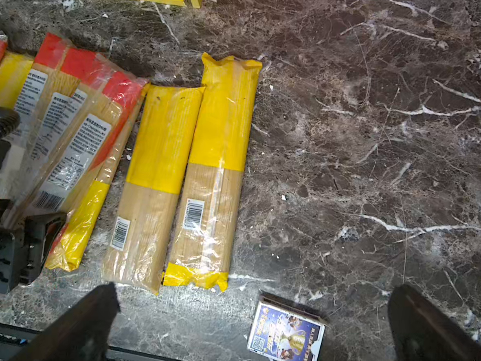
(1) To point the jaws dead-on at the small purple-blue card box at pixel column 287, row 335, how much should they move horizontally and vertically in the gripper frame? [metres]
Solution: 0.047 meters to the right, then 0.292 meters down
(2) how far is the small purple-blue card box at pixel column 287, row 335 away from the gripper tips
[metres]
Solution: 0.335 meters
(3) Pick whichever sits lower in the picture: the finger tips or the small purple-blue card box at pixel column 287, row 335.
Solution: the small purple-blue card box at pixel column 287, row 335
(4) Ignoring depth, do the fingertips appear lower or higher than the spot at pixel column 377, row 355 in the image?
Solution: higher
